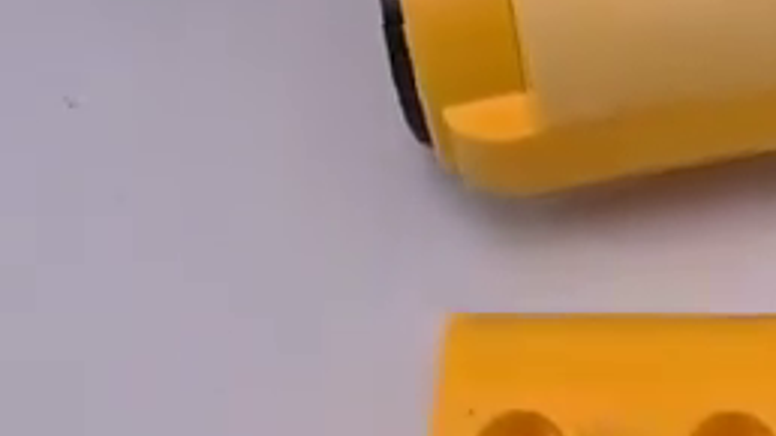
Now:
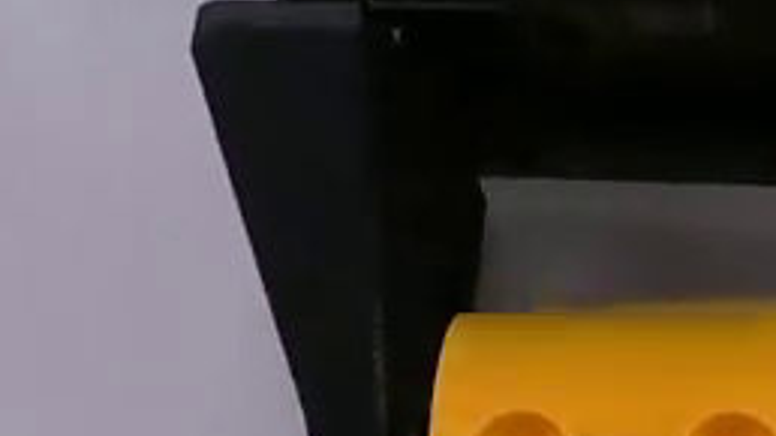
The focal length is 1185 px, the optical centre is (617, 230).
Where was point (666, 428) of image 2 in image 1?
moved
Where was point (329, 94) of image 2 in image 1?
moved
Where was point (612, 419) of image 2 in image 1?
moved
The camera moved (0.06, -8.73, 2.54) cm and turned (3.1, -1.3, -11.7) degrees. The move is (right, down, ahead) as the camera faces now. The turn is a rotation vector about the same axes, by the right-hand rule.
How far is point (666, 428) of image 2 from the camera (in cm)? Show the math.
Same point in image 1: it moved, so can't triangulate
Depth ≈ 9.3 cm
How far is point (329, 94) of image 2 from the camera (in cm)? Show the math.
Same point in image 1: it moved, so can't triangulate
Depth ≈ 11.7 cm
